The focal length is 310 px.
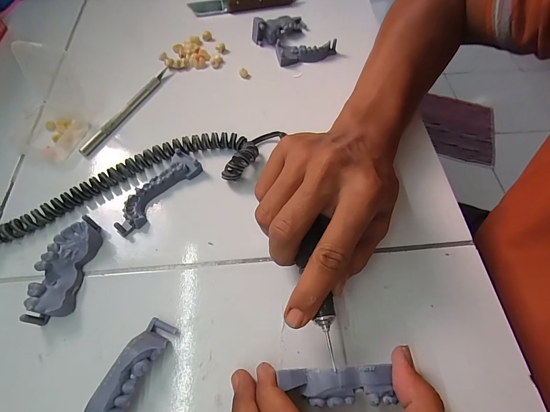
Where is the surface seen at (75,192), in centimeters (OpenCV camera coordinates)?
(-17.2, -1.2, 26.9)

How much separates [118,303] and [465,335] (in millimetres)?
261

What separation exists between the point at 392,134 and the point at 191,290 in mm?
209

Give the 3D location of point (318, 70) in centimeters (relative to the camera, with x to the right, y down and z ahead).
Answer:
(5.2, -16.2, 36.5)

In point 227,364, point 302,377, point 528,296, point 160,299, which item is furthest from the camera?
point 528,296

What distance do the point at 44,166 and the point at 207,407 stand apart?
25.6 cm

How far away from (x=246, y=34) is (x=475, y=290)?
0.43m

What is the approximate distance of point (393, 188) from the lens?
0.719 feet

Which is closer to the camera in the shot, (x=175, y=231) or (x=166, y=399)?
(x=166, y=399)

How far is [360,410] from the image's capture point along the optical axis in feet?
0.66

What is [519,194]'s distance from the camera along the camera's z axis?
0.28m

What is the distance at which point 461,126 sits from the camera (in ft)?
4.29

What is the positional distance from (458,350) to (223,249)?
19.1 centimetres

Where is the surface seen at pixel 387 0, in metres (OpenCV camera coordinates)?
(0.721, -1.317, 1.939)

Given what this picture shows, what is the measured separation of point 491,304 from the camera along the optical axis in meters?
0.24

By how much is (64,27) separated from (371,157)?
493 mm

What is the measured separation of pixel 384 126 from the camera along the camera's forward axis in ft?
0.85

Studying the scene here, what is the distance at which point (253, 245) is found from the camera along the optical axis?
0.844ft

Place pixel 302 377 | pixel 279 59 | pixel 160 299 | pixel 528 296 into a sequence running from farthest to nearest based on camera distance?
pixel 279 59
pixel 528 296
pixel 160 299
pixel 302 377

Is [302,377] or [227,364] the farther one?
[227,364]

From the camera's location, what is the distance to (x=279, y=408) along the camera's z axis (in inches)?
6.67

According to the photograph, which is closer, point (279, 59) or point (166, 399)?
point (166, 399)

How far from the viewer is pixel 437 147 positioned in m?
1.25
